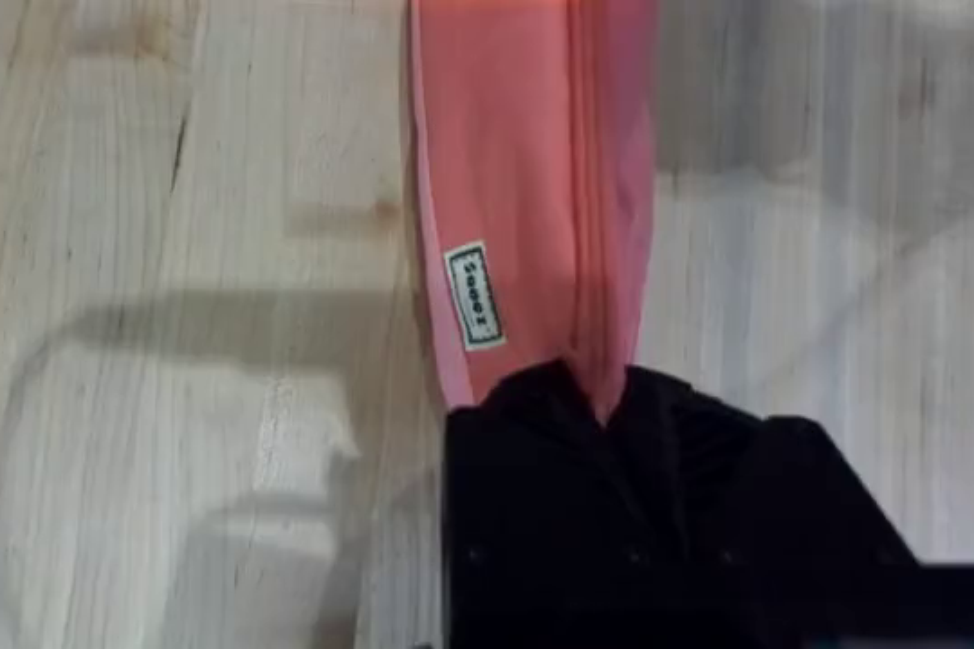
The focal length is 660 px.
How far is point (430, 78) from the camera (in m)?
0.219
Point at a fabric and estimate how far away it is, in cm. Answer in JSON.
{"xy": [531, 65], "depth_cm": 19.2}
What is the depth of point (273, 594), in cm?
25.3
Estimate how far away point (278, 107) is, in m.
0.269
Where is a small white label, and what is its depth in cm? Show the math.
Position in the image: (466, 267)
Edges: (462, 245), (485, 349)
Span in the image = √((485 − 462)² + (349 − 245)²) = 107 px
Physical span ≈ 3.4 cm
Depth = focal length × physical span / span in the image = 660 × 3.4 / 107 = 21.0 cm
